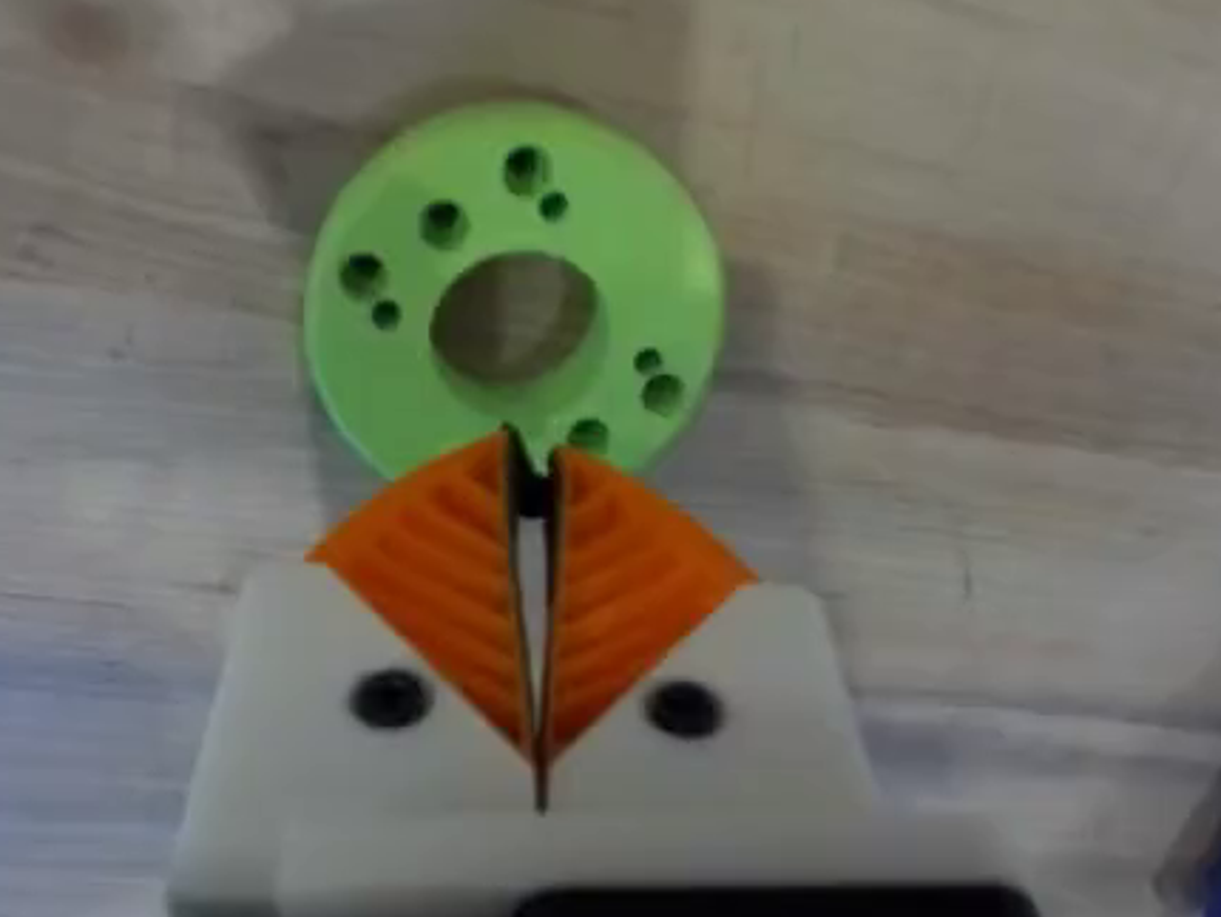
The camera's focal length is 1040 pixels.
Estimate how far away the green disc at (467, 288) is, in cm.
21.6
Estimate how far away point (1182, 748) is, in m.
0.337
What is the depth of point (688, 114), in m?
0.221
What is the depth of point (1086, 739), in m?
0.330
